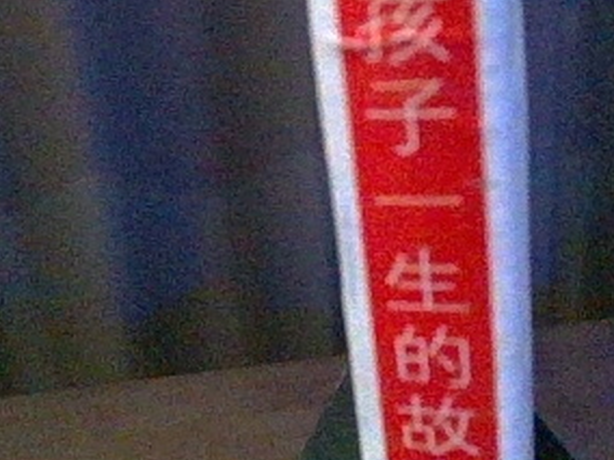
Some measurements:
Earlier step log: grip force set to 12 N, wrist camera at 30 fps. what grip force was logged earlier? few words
12 N
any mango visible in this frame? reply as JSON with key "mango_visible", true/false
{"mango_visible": false}
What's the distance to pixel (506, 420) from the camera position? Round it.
0.06 m
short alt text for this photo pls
Red and white book spine, dark backdrop
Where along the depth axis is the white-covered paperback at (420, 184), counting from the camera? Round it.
0.06 m
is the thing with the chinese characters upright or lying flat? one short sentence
It is upright, leaning slightly.
